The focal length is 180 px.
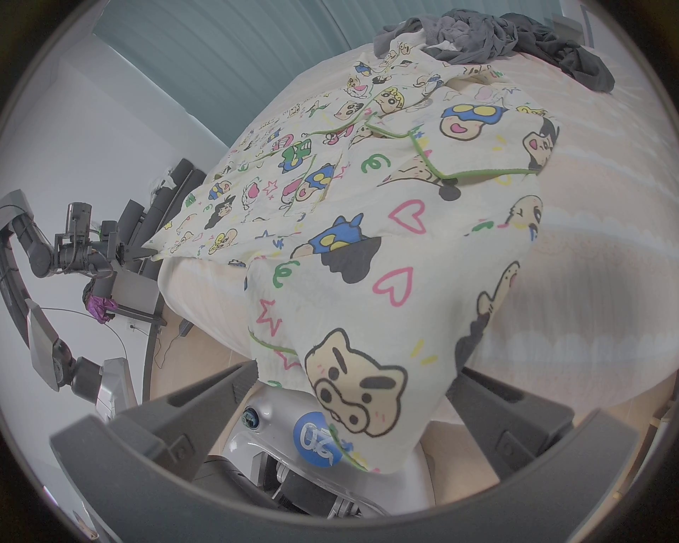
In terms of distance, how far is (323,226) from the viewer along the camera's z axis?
130mm

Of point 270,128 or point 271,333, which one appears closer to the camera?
point 271,333

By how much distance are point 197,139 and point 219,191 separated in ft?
7.00

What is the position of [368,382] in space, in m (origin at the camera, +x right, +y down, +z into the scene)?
(0.013, 0.047, 0.070)

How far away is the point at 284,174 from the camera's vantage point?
20.4 centimetres

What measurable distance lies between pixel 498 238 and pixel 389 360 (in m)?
0.08

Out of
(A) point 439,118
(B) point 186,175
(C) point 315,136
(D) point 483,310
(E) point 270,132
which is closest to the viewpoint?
(D) point 483,310

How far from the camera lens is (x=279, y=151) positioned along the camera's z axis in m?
0.23

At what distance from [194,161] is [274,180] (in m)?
2.16

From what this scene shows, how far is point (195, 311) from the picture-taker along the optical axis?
22.8 cm

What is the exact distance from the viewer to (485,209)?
8.3 cm

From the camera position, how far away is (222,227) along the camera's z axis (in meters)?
0.22

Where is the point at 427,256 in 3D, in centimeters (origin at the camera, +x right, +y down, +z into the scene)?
(4.7, -0.8, 9.2)

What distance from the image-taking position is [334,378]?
2.99 inches

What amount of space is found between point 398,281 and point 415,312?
0.062 feet

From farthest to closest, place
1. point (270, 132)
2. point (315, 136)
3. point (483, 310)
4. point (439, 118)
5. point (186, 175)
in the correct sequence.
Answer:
point (186, 175)
point (270, 132)
point (315, 136)
point (439, 118)
point (483, 310)

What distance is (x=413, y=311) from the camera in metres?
0.08

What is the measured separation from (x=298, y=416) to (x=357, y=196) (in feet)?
1.15

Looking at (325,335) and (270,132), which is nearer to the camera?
(325,335)

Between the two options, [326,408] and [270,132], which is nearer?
[326,408]

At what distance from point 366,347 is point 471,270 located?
0.207ft

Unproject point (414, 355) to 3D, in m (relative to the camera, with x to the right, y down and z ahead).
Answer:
(0.032, 0.036, 0.071)

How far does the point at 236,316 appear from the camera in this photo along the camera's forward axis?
163 mm
